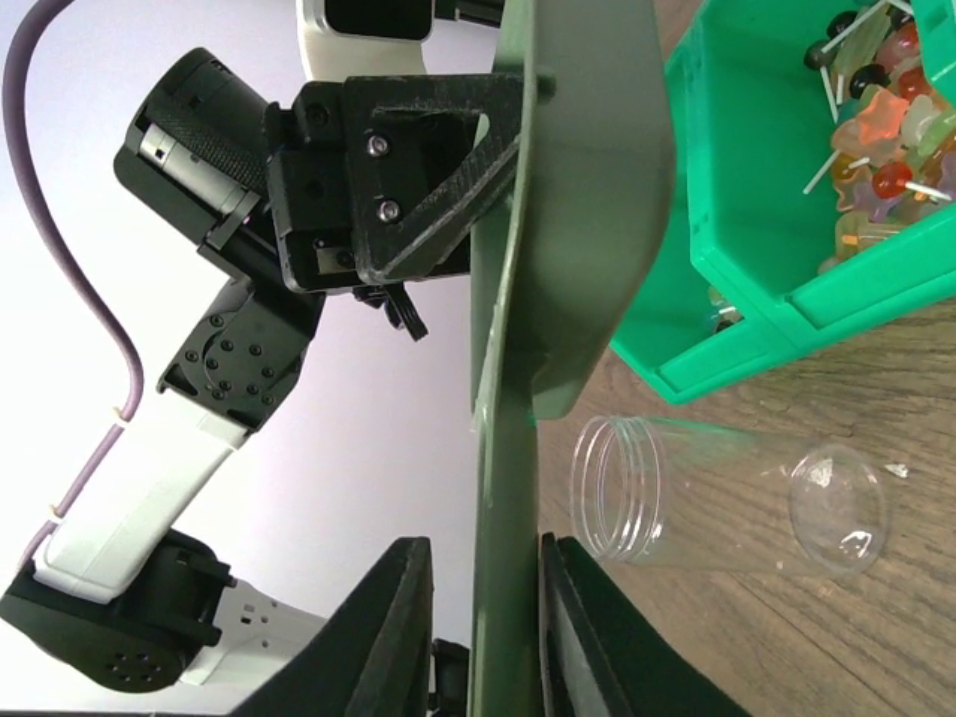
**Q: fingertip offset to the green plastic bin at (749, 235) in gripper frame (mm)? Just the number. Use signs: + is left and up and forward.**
[-121, 11, 193]

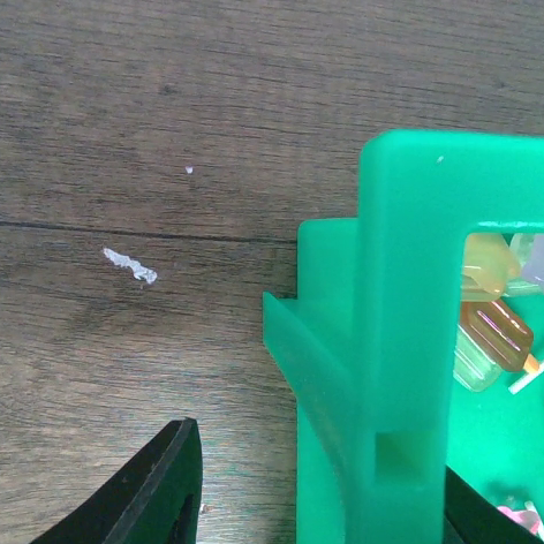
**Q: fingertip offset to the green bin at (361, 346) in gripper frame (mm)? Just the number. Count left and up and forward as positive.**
[-9, 43, -28]

